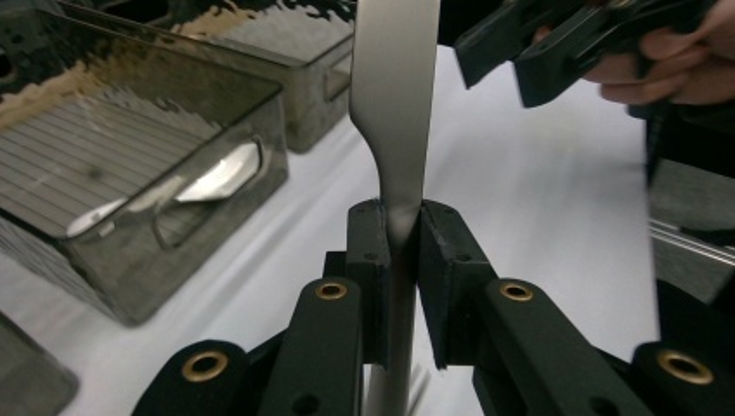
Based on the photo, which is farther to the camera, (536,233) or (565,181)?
(565,181)

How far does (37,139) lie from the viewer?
0.314 m

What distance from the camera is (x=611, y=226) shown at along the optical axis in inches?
11.00

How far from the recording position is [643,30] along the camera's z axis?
0.156 metres

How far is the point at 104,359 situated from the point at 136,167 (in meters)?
0.159

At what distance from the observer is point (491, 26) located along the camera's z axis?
0.618 feet

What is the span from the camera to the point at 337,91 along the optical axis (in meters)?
0.326

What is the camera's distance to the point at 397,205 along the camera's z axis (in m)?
0.099

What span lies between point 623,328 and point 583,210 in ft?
0.327

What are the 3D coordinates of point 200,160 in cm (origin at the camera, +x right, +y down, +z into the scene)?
(-8.7, -2.5, 19.5)

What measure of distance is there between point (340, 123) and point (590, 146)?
0.237 m

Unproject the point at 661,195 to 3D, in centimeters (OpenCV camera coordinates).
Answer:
(103.1, -4.5, 129.8)

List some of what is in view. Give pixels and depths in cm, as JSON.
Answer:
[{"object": "clamp", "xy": [399, 238], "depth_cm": 10.2}, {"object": "fork", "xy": [397, 130], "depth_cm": 9.3}]

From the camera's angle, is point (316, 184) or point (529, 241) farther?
point (316, 184)

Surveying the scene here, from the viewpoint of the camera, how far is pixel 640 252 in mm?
264

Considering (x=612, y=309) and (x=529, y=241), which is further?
(x=529, y=241)

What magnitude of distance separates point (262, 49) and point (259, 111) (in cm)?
26.8

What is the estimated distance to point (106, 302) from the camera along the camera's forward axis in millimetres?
183
